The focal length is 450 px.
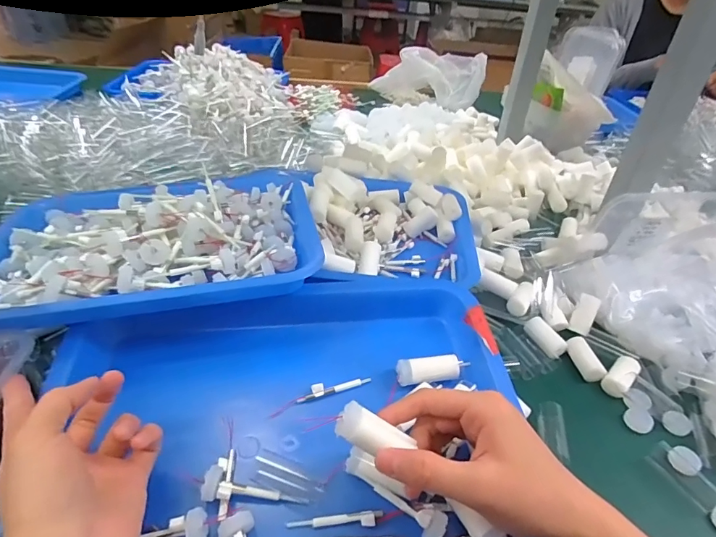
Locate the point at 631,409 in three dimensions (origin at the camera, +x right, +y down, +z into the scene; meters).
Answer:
(0.233, 0.120, 0.374)

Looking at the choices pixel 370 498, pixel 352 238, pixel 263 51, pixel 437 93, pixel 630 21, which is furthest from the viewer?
pixel 263 51

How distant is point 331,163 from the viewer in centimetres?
59.0

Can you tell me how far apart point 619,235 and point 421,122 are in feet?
1.420

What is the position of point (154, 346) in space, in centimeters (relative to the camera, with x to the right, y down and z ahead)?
(-16.3, 6.2, 36.7)

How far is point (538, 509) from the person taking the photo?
0.225 metres

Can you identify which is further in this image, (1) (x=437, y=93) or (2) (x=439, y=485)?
(1) (x=437, y=93)

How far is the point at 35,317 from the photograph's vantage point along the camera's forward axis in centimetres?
31.9

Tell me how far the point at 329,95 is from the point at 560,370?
27.75 inches

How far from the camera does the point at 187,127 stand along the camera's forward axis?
68.6cm

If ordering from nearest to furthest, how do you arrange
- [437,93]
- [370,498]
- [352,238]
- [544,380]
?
[370,498] < [544,380] < [352,238] < [437,93]

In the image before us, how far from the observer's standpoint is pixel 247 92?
79.9 centimetres

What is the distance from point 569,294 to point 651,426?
14.8 centimetres

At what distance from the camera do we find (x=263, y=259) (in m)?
0.380

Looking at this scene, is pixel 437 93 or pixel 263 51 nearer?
pixel 437 93

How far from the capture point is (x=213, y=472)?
0.952 ft

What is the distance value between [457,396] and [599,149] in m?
0.745

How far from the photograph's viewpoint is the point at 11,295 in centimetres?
34.1

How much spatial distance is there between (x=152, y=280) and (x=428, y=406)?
22.5cm

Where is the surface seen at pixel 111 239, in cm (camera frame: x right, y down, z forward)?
(-19.2, -2.2, 35.9)

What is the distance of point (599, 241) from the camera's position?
1.650ft

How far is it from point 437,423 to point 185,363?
20.8 centimetres

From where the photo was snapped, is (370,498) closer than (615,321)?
Yes
